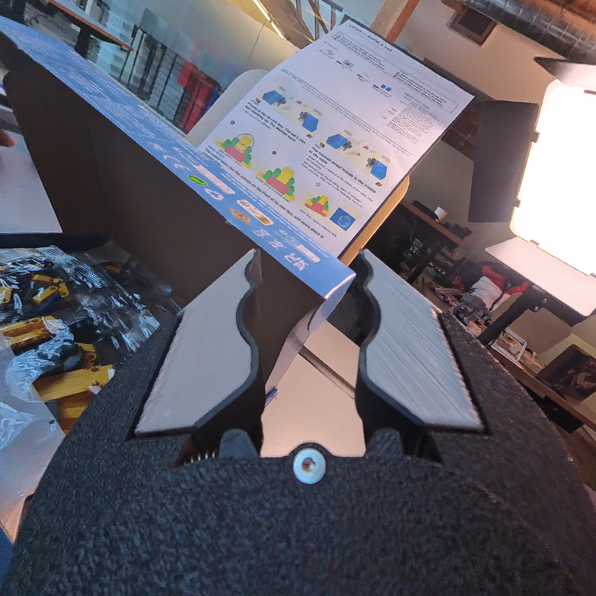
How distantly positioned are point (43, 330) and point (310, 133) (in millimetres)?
409

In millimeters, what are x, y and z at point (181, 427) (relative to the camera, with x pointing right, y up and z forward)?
(-25, -27, 65)

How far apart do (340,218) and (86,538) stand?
40.9 cm

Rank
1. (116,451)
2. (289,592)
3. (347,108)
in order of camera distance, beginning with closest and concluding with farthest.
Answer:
(289,592) < (116,451) < (347,108)

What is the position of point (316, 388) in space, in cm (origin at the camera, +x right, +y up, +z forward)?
(3.3, -14.5, 48.1)

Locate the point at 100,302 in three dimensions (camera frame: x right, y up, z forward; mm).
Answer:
(-207, -3, 317)

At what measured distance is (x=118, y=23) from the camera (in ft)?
14.436

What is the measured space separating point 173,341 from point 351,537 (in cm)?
6.4

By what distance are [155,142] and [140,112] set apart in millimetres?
61

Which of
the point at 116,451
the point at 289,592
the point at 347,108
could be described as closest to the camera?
the point at 289,592

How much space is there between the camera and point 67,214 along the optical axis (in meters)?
0.365

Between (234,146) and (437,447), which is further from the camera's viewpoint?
(234,146)

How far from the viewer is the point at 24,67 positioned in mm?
249

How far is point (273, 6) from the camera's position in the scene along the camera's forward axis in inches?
144.68

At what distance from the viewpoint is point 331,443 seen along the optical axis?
409mm

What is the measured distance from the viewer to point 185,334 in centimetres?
8.8

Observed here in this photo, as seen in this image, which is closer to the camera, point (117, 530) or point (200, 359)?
point (117, 530)

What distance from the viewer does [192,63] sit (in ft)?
13.854

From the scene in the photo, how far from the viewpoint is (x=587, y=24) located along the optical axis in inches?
74.41

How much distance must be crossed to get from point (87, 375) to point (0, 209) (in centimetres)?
34.8

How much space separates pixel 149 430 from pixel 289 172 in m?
0.429

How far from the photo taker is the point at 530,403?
0.066m
